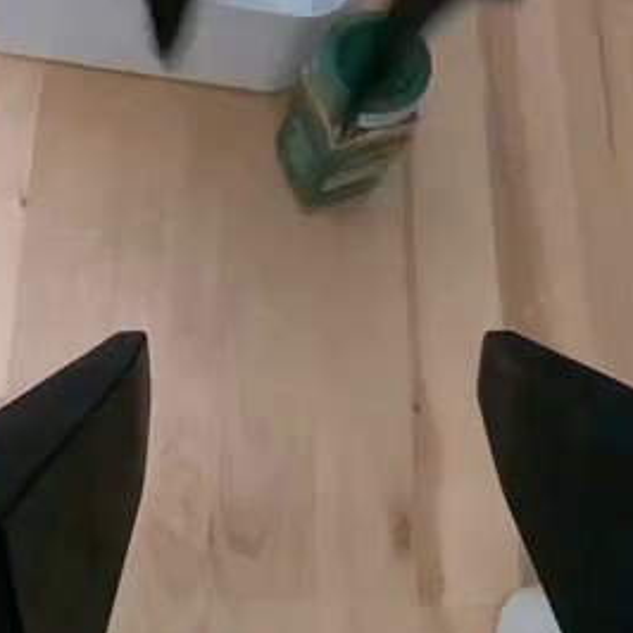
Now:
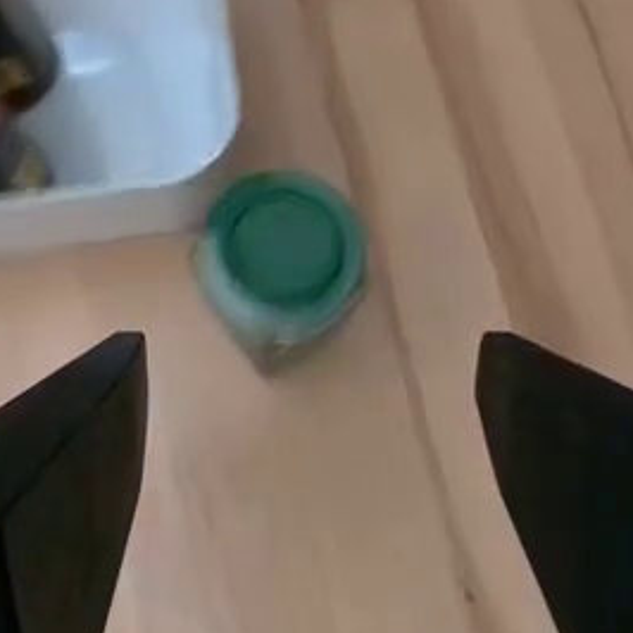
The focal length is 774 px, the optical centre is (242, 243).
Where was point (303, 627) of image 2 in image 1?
[289, 398]
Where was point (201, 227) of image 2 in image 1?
[280, 97]
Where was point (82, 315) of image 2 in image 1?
[175, 134]
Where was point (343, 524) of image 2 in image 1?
[337, 334]
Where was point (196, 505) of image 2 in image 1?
[229, 291]
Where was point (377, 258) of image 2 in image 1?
[406, 155]
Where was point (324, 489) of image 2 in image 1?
[328, 305]
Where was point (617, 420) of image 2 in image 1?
on the gripper
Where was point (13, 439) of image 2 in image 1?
on the gripper
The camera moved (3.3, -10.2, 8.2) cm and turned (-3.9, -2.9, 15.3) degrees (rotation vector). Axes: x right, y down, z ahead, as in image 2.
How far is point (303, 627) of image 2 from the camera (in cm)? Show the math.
In image 1: (289, 398)
Lens distortion: small
With the camera's turn undone = (289, 398) rotated by (3.9, 2.9, -15.3) degrees = (359, 322)
Disparity in y = 322 - 627 = -305 px
Pixels from centre = 322 - 243 = 79 px
Depth = (focal length * move down - pixels from centre * move ahead) / disparity = (774 * (-10.2) - 79 * 8.2) / (-305) = (-7894.8 - 647.8) / (-305) = -8542.6 / (-305) = 28.0 cm
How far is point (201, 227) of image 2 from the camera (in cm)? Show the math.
In image 1: (280, 97)
Lens distortion: small
With the camera's turn undone = (280, 97) rotated by (3.9, 2.9, -15.3) degrees = (272, 32)
Disparity in y = 32 - 227 = -195 px
Pixels from centre = 32 - 243 = -211 px
Depth = (focal length * move down - pixels from centre * move ahead) / disparity = (774 * (-10.2) - (-211) * 8.2) / (-195) = (-7894.8 - (-1730.2)) / (-195) = -6164.6 / (-195) = 31.6 cm
